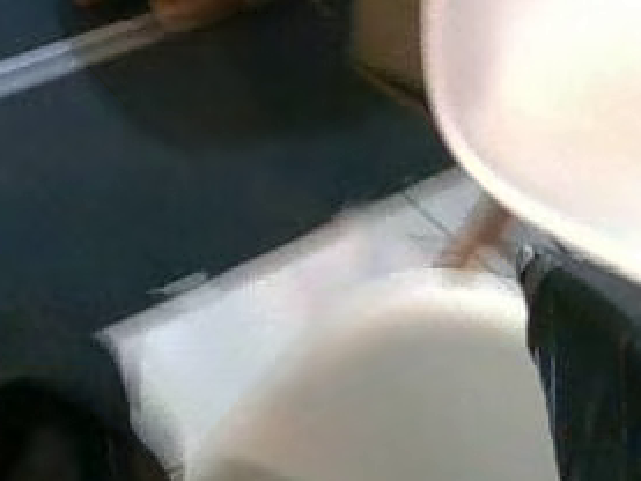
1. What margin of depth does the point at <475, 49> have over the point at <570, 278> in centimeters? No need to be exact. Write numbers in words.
Seventy centimetres.
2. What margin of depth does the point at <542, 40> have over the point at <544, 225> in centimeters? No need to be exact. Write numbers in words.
Fifteen centimetres.
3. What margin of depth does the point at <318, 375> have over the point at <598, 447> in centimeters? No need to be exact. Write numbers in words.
Twenty centimetres.
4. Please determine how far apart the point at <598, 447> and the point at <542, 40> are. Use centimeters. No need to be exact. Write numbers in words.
Eighty-four centimetres.
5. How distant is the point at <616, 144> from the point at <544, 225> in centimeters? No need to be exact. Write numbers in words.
Fifteen centimetres.
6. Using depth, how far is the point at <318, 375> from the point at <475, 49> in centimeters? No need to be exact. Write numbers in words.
Fifty-seven centimetres.
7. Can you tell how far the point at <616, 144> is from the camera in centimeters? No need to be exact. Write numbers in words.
Eighty-four centimetres.
